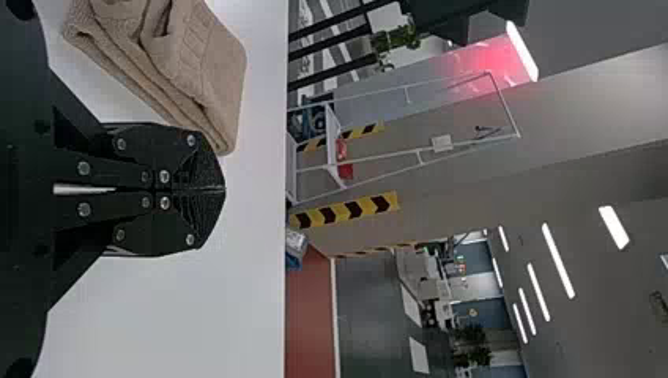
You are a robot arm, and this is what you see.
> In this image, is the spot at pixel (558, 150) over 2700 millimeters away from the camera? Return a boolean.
false
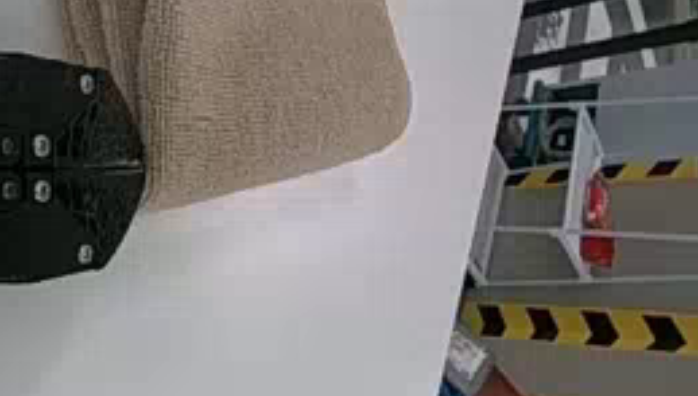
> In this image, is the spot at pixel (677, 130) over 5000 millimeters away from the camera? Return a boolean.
false
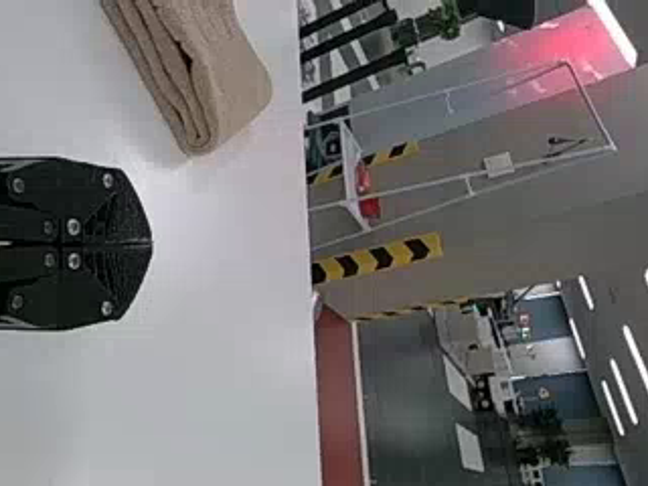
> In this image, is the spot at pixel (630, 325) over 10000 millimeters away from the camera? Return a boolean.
false
